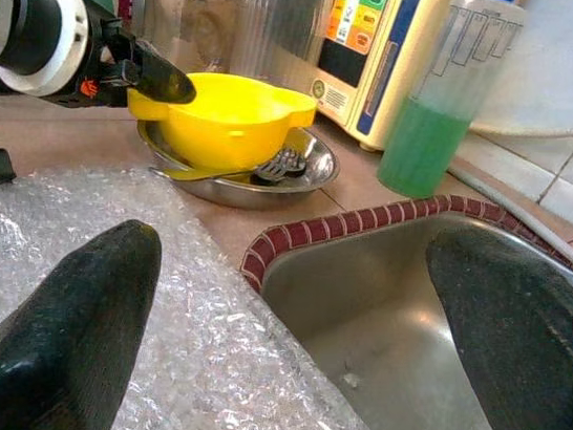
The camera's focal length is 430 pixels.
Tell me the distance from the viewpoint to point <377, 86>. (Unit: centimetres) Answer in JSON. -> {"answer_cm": 40.9}
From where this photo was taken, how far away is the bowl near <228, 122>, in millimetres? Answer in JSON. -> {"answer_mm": 284}
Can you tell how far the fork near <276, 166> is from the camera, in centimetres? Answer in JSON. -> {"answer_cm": 35.6}
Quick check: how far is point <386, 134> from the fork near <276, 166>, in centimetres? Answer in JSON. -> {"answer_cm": 12.8}
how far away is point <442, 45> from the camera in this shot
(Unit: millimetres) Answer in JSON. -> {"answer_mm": 346}
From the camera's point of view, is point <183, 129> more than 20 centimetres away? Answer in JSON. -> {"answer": true}
